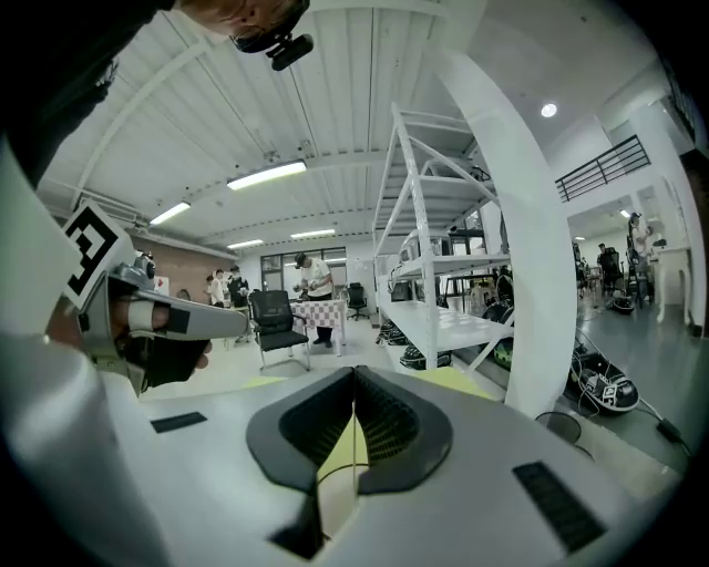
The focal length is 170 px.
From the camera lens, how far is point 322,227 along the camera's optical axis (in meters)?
4.314

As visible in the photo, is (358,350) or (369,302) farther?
(369,302)

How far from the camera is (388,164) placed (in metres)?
1.106

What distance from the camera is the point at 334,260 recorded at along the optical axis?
4.858 meters

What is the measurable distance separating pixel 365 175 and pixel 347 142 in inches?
32.42

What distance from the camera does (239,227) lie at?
401.6 centimetres

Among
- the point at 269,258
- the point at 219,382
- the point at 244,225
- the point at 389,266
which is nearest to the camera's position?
the point at 219,382

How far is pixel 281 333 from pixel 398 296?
4090 mm

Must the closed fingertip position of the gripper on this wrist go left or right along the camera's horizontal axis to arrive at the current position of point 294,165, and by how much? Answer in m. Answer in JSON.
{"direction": "left", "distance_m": 0.747}

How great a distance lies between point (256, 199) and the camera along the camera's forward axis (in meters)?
2.936

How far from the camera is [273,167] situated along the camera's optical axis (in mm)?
1749

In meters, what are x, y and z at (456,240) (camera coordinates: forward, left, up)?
(5.689, -3.879, 1.593)

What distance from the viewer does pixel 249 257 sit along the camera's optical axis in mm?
4814

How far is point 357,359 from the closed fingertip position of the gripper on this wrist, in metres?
2.155

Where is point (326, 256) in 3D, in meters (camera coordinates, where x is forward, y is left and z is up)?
(4.859, 0.843, 0.780)

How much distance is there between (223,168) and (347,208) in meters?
2.707

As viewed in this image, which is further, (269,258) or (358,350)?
(269,258)

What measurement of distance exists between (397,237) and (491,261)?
1.072 m

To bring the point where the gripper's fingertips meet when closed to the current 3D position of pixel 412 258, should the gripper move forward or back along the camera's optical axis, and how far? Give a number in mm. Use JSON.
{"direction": "forward", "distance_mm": 890}

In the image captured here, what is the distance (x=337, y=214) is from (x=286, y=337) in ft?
11.046

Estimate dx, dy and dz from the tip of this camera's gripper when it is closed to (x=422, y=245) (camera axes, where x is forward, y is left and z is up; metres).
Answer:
(0.569, -0.296, 0.213)

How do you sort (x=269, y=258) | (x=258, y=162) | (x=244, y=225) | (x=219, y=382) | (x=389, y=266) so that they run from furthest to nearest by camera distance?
(x=389, y=266)
(x=269, y=258)
(x=244, y=225)
(x=258, y=162)
(x=219, y=382)

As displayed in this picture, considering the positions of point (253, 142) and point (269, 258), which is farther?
point (269, 258)

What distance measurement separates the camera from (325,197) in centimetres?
327.2

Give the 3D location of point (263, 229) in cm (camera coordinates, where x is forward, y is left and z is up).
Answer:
(419.0, 254.1, 147.0)

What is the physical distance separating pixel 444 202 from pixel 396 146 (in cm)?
49.7

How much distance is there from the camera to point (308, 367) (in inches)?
72.23
